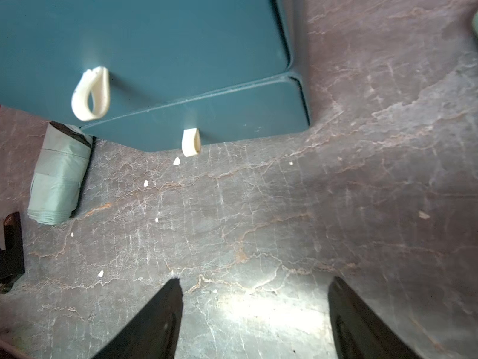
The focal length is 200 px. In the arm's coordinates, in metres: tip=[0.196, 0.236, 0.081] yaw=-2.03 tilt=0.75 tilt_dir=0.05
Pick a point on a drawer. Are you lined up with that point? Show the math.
Drawer: pixel (180, 49)
Going straight down, the gripper lands at: (290, 260)
Error right in the image ≈ -0.020 m
Error up in the image ≈ 0.099 m
Image right, in the arm's axes = (cos(yaw), sin(yaw)) = (cos(-2.03), sin(-2.03)) = (-0.443, -0.896)
Image up, in the arm's axes = (-sin(yaw), cos(yaw)) = (0.896, -0.443)
Move = error right × image right + error up × image up = -0.020 × (-0.443, -0.896) + 0.099 × (0.896, -0.443) = (0.098, -0.026) m
Target = tip + move = (0.196, 0.236) + (0.098, -0.026) = (0.294, 0.210) m
Length of the move = √(0.098² + (-0.026)²) = 0.101 m
Lined up (within 0.02 m)? 0.101 ≥ 0.02, so no
